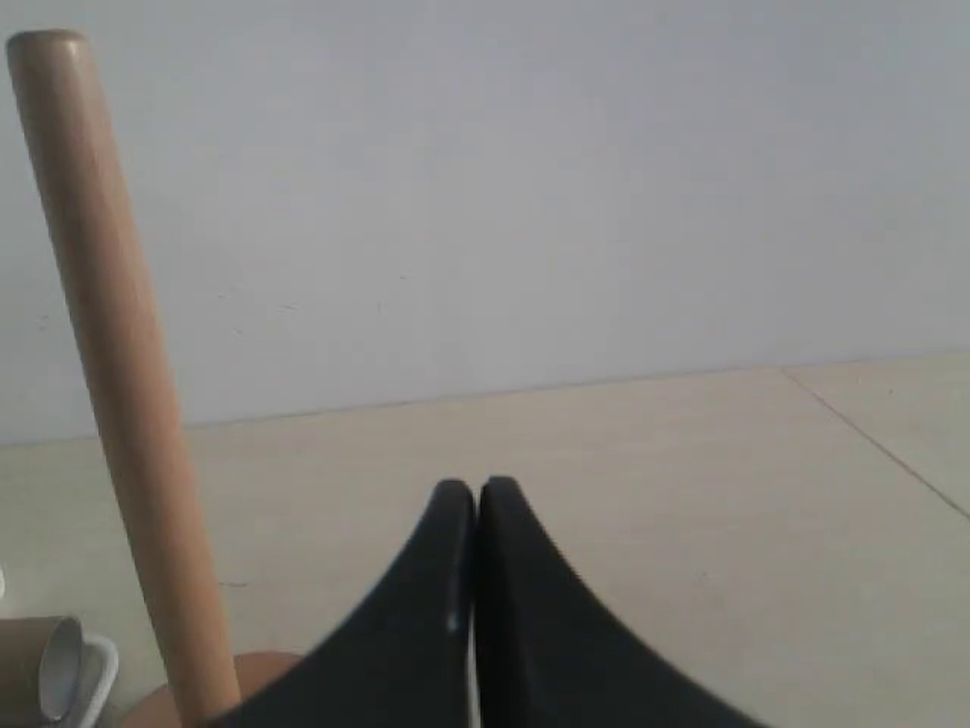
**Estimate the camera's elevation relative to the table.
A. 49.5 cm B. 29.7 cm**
B.

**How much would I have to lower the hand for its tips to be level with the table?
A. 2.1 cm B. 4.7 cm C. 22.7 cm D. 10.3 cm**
C.

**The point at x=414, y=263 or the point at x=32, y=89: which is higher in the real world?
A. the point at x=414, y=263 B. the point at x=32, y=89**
B.

